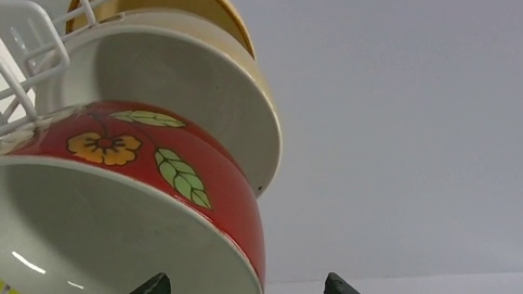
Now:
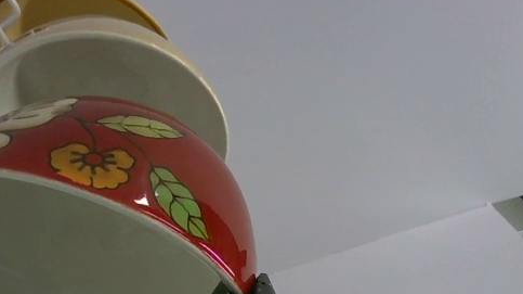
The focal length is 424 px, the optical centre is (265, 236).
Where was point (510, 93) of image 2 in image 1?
out of view
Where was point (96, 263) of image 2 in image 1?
[123, 250]
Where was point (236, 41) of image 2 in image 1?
[333, 46]
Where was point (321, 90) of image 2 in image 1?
[408, 112]
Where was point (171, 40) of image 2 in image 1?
[269, 33]
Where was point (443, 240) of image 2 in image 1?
out of view
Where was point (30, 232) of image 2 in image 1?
[67, 208]
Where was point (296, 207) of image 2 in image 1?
[355, 223]
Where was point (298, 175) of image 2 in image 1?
[364, 191]
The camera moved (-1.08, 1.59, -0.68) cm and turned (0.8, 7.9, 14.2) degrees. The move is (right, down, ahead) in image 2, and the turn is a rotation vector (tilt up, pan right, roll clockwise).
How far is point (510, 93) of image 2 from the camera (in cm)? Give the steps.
In image 1: out of view, so can't triangulate
Estimated depth ≈ 76.8 cm
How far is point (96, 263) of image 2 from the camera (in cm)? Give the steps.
In image 1: (123, 250)
Lens distortion: small
Corrected for the turn = (123, 250) rotated by (-0.8, -7.9, -14.2) degrees = (64, 301)
Shift in y = 301 - 263 = 38 px
Pixels from centre = 301 - 236 = 65 px
Depth = (focal length * move down - pixels from centre * move ahead) / shift = (424 * 1.59 - 65 * (-0.68)) / 38 = (674.16 - (-44.2)) / 38 = 718.36 / 38 = 18.9 cm
